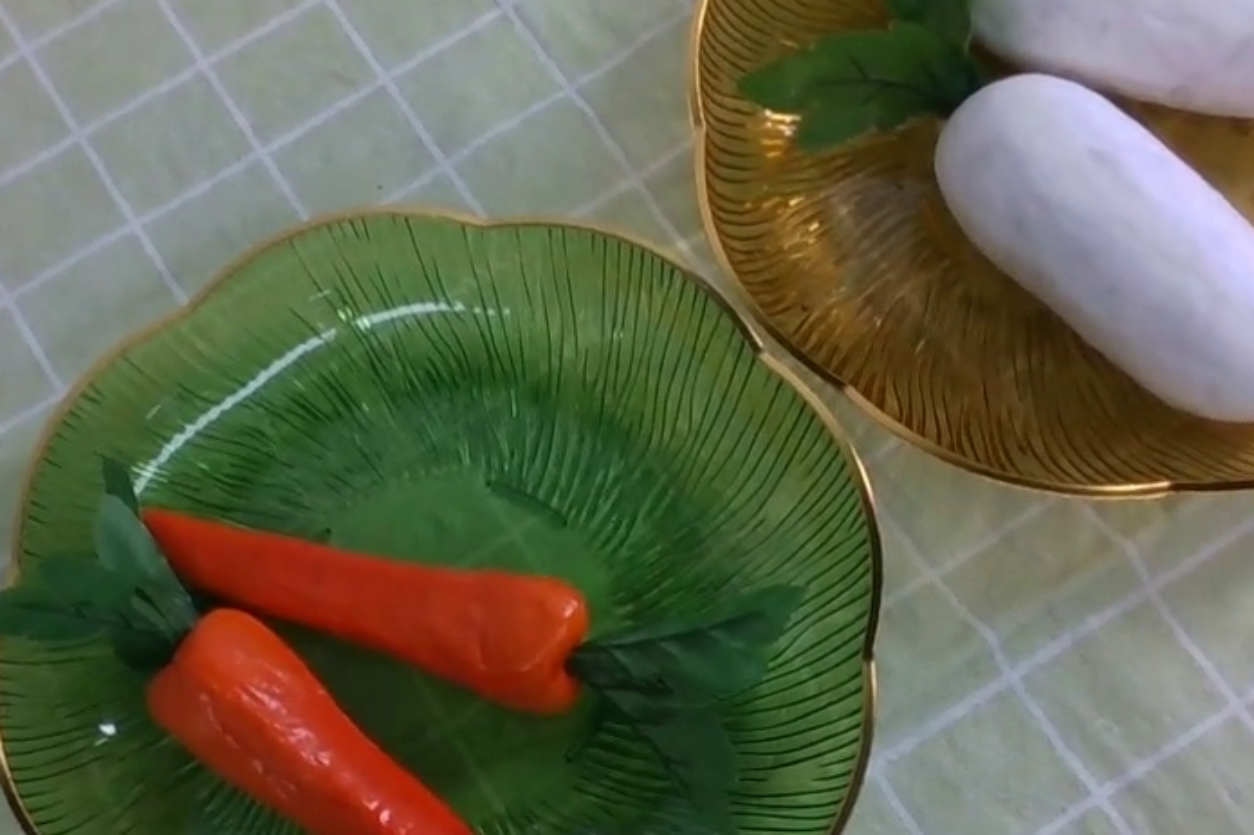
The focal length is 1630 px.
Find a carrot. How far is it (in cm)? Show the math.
Pixel: (488, 628)
Edges: (189, 583), (573, 650)
Size in the image = sqrt((573 - 189)^2 + (650 - 583)^2) = 390 px
True size ≈ 11.6 cm
Depth = focal length * true size / size in the image = 1630 * 11.6 / 390 = 48.5 cm
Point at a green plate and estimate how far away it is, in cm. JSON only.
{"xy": [448, 390], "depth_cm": 50.3}
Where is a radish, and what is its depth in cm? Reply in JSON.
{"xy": [1179, 6], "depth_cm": 47.2}
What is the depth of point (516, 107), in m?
0.54
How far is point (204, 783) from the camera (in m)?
0.47
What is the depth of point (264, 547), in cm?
47.1
